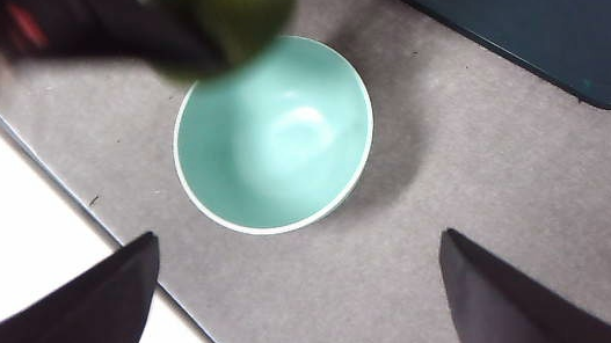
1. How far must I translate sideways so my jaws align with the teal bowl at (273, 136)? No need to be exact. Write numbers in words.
left: two centimetres
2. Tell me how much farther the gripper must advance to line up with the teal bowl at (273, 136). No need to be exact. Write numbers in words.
twenty-two centimetres
